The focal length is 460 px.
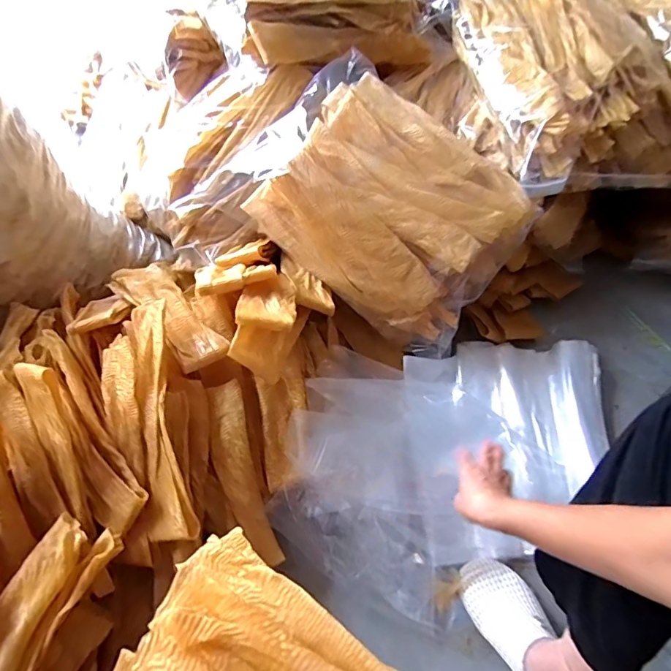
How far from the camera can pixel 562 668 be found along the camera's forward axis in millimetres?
527

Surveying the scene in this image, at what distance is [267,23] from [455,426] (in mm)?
760

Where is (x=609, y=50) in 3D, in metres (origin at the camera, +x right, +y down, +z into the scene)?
(0.439, -0.455, 0.733)

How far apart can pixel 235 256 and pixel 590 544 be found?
612 millimetres

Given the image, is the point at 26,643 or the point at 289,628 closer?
the point at 289,628

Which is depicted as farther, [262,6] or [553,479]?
[262,6]

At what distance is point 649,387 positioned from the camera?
2.661ft

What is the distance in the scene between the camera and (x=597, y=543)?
0.395 metres

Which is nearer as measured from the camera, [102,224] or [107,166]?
[102,224]

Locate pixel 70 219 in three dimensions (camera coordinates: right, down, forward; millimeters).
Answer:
(-472, -206, 816)

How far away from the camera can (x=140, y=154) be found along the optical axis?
99.6cm

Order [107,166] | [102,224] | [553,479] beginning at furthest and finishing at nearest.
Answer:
[107,166] > [102,224] > [553,479]

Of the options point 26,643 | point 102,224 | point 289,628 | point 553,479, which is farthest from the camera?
point 102,224

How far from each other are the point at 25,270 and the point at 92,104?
1.991 feet

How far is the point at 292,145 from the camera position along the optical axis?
749 mm

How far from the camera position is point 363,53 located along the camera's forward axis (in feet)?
2.866

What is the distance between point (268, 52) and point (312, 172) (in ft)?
0.878

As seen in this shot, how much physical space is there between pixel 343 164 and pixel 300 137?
79 millimetres

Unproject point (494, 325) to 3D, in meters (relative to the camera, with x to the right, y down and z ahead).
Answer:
(0.291, -0.018, 0.841)

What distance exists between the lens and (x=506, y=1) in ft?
2.835

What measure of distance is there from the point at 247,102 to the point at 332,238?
1.112 feet

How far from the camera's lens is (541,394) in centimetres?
79.7

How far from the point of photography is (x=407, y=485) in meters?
0.701
